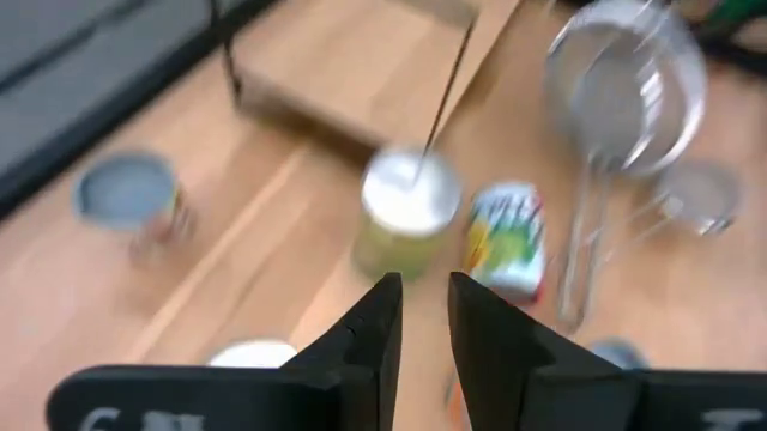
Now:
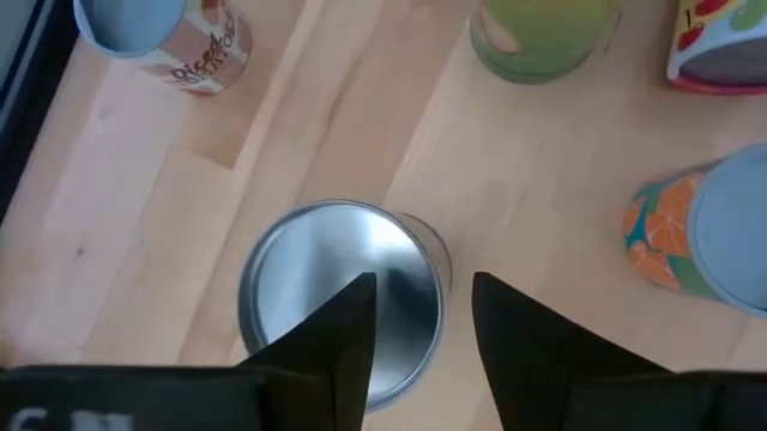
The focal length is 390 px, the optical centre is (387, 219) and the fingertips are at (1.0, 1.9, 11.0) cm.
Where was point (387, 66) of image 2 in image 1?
[292, 265]
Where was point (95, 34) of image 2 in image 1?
[84, 202]
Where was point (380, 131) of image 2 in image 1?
[281, 308]
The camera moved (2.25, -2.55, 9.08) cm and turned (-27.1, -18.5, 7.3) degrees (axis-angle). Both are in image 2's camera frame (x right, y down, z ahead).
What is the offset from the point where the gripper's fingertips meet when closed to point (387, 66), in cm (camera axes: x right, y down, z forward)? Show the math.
Same point in image 1: (292, 265)
Lens distortion: small
Without the rotation = (292, 265) rotated by (27.1, 18.5, -7.3) degrees = (415, 78)
Shift in x = 415 - 387 = 28 px
Pixels from centre = 415 - 387 = 28 px
Depth = (focal length * move right - pixels from centre * move ahead) / shift = (390 * 2.25 - 28 * 9.08) / 28 = (877.5 - 254.24) / 28 = 623.26 / 28 = 22.3 cm
Right of the camera = (x - centre x) * depth / focal length = (387 - 387) * 22.3 / 390 = 0.0 cm
Down from the camera = (y - centre y) * depth / focal length = (66 - 219) * 22.3 / 390 = -8.7 cm
Offset = (right, down, depth) - fingertips = (0.0, -8.7, 22.3) - (1.0, 1.9, 11.0) = (-1.0, -10.6, 11.3) cm
Between the fingers? no
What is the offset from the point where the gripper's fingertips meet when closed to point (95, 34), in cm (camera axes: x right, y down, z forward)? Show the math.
Same point in image 1: (84, 202)
Lens distortion: small
Without the rotation = (84, 202) rotated by (27.1, 18.5, -7.3) degrees = (219, 50)
Shift in x = 219 - 95 = 124 px
Pixels from centre = 219 - 387 = -168 px
Depth = (focal length * move right - pixels from centre * move ahead) / shift = (390 * 2.25 - (-168) * 9.08) / 124 = (877.5 - (-1525.44)) / 124 = 2402.94 / 124 = 19.4 cm
Right of the camera: about -14.7 cm
Down from the camera: about -9.4 cm
Offset = (right, down, depth) - fingertips = (-14.7, -9.4, 19.4) - (1.0, 1.9, 11.0) = (-15.7, -11.3, 8.4) cm
Between the fingers? no
